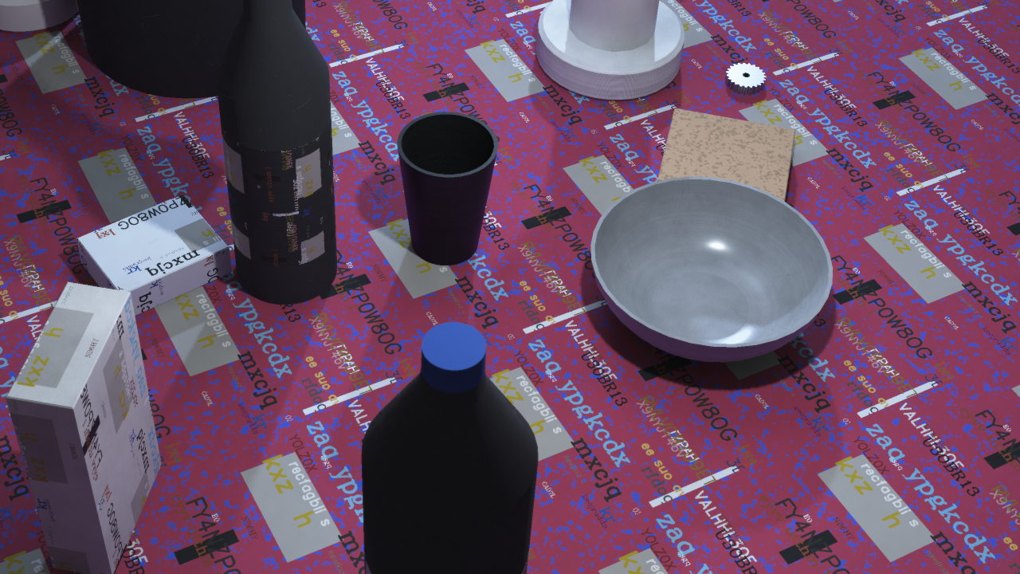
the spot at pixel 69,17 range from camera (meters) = 1.4
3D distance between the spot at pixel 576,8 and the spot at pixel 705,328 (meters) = 0.3
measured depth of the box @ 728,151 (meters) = 1.3
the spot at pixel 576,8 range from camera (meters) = 1.3
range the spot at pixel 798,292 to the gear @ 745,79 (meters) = 0.3
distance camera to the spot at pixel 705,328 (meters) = 1.2
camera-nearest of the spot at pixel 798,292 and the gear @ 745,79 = spot at pixel 798,292
